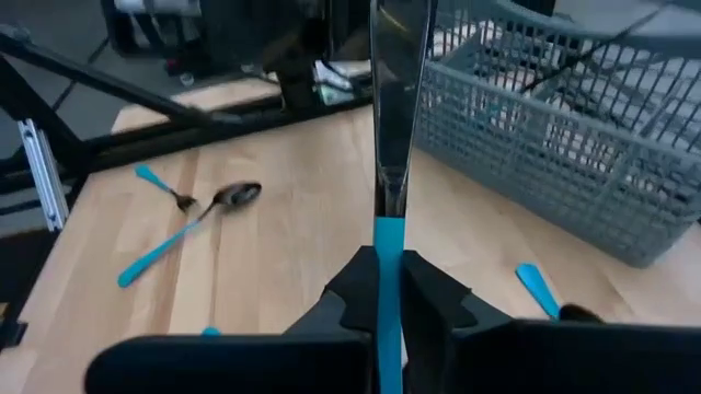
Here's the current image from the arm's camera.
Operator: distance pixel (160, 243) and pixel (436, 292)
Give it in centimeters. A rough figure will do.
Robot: ~45 cm
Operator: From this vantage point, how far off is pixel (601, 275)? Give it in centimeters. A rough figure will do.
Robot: I'd say 32 cm.
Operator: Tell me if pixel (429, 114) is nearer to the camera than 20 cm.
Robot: no
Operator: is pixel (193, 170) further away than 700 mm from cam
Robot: no
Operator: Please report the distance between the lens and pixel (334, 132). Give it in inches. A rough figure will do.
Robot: I'd say 21 in.
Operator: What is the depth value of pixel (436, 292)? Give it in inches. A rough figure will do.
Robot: I'd say 3 in.
